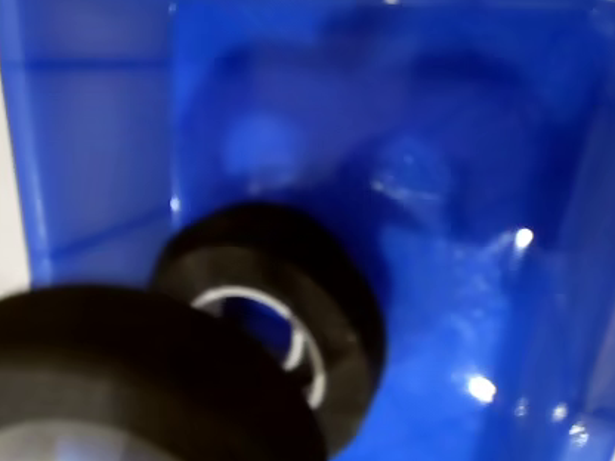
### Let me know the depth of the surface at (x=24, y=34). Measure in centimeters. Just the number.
12.0

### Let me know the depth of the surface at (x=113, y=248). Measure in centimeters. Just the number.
15.9

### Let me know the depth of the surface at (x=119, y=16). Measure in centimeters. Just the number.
14.2

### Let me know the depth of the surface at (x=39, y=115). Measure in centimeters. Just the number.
12.8

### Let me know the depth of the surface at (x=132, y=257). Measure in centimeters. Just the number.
16.7

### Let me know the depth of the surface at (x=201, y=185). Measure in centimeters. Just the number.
18.3

